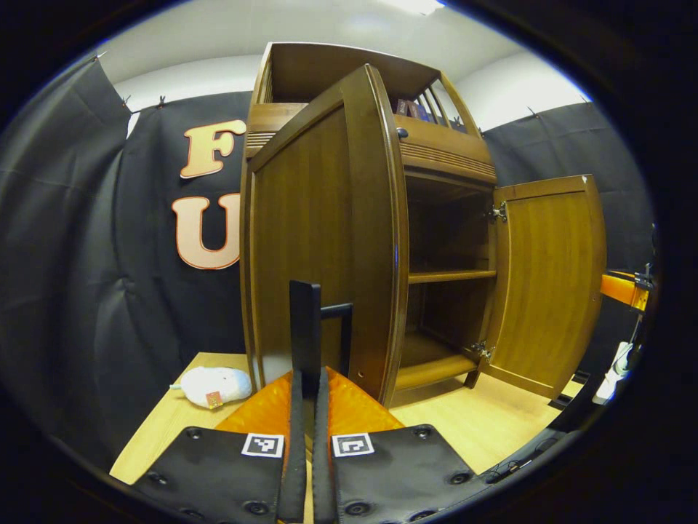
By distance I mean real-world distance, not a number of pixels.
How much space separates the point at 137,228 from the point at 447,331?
1.23 m

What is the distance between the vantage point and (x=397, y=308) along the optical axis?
0.13m

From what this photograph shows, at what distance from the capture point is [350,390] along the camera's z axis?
10.6 centimetres

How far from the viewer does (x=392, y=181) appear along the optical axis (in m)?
0.13

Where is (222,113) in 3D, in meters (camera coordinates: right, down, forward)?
(-0.533, -0.789, 0.739)

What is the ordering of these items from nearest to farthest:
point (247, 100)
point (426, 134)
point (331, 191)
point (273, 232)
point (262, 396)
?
1. point (262, 396)
2. point (331, 191)
3. point (273, 232)
4. point (426, 134)
5. point (247, 100)

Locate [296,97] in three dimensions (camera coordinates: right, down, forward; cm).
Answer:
(-16.6, -73.1, 67.8)

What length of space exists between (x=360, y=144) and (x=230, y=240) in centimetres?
76.5

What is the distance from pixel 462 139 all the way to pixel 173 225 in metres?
1.00

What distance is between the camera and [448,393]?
1.699ft

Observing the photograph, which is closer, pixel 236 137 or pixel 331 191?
pixel 331 191

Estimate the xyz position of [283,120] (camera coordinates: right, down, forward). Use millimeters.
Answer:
(-105, -292, 335)

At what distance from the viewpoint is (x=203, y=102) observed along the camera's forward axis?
2.334 feet

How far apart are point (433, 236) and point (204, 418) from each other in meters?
0.90

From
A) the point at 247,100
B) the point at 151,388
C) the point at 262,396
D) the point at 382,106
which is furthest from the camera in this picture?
the point at 247,100

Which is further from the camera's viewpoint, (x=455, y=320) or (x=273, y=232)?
(x=455, y=320)

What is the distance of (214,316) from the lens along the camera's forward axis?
81.2 cm

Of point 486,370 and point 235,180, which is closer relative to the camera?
point 486,370

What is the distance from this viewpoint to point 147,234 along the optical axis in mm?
676

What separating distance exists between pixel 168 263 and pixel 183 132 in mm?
676

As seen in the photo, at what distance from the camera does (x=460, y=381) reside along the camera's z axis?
57.3 cm

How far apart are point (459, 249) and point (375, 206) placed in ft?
1.89

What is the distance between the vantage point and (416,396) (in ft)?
1.71
